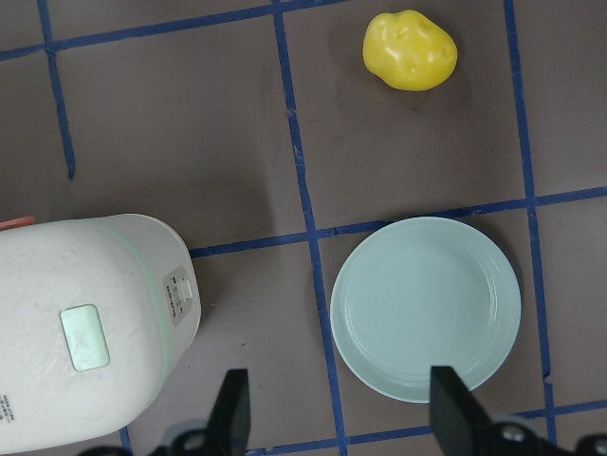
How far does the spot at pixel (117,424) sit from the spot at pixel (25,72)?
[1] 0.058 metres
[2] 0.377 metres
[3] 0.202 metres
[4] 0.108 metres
[2]
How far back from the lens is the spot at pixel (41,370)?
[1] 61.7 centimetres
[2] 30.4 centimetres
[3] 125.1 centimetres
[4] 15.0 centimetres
[2]
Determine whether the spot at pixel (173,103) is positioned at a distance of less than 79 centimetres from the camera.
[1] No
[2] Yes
[2]
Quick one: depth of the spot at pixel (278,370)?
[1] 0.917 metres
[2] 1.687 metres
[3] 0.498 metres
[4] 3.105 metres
[3]
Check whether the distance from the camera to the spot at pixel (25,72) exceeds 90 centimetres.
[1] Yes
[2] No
[2]
